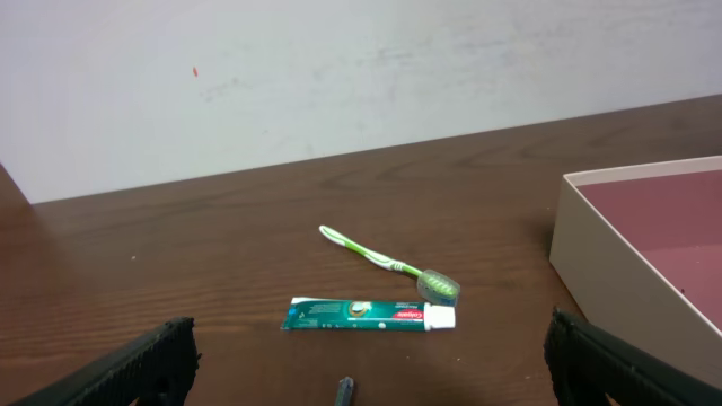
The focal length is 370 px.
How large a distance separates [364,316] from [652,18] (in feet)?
2.026

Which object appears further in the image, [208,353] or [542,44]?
[542,44]

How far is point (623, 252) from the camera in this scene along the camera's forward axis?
0.221 meters

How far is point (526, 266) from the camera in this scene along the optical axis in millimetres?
340

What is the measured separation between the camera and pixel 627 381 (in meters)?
0.062

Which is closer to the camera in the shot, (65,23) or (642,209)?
(642,209)

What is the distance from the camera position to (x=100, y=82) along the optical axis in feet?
1.755

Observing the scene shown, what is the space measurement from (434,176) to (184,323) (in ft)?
1.478

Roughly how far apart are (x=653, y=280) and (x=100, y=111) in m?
0.691

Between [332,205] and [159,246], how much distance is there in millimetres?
223

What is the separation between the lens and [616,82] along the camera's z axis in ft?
1.936

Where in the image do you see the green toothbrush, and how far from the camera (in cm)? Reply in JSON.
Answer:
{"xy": [388, 263], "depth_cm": 35.7}

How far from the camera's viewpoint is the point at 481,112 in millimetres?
599

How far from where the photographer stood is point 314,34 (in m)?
0.521

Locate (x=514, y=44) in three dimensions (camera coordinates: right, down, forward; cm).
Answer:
(22.7, -24.0, 54.8)

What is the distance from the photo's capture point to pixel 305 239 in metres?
0.427

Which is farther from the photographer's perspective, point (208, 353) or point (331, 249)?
point (331, 249)

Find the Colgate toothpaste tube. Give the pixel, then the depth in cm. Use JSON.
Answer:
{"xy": [369, 314], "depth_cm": 29.9}

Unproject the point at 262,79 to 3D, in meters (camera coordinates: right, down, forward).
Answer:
(-0.153, -0.187, 0.548)
